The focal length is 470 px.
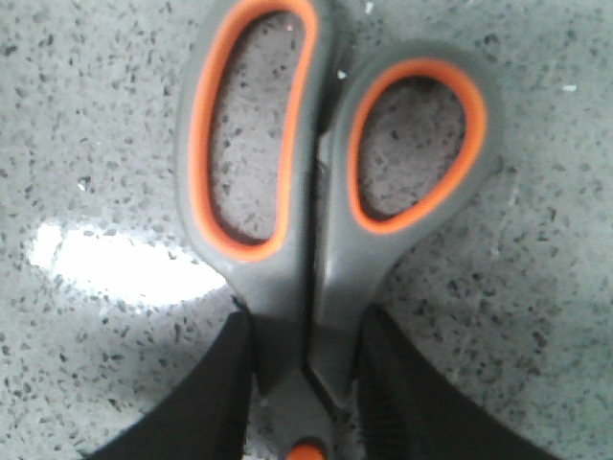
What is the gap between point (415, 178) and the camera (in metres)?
0.124

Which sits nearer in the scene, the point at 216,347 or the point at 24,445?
the point at 216,347

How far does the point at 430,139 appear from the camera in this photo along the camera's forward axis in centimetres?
12.3

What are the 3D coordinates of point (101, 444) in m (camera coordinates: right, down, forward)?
(-0.057, 0.061, 0.128)

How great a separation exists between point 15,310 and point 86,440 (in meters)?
0.040

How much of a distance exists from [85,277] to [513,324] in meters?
0.116

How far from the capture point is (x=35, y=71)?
12.2 cm

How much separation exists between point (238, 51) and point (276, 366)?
7.9cm

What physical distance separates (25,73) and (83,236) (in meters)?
0.044

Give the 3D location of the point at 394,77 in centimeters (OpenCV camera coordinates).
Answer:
(2.0, -3.3, 11.0)

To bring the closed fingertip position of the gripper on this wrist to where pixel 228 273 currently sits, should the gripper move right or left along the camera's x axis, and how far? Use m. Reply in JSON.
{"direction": "left", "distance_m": 0.020}

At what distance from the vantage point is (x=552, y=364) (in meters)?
0.131

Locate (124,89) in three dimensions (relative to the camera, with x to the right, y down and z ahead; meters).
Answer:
(-0.048, -0.034, 0.123)

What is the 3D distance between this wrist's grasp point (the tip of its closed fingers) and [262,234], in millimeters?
32

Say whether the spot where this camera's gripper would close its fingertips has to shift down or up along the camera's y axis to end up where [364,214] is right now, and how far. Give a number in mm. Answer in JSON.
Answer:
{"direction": "up", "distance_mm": 33}

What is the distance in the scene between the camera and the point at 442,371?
0.130 m

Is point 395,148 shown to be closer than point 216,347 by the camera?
No

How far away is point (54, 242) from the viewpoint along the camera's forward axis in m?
0.125

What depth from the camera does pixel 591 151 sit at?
0.419 feet

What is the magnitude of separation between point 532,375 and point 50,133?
145 millimetres

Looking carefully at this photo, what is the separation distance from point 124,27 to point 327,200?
0.069 meters

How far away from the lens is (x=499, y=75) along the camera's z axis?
4.95 inches

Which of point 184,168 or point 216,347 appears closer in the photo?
point 216,347

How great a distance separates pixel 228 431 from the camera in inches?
3.00

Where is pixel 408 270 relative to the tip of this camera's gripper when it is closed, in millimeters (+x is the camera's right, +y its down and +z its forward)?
(26, -18, 10)
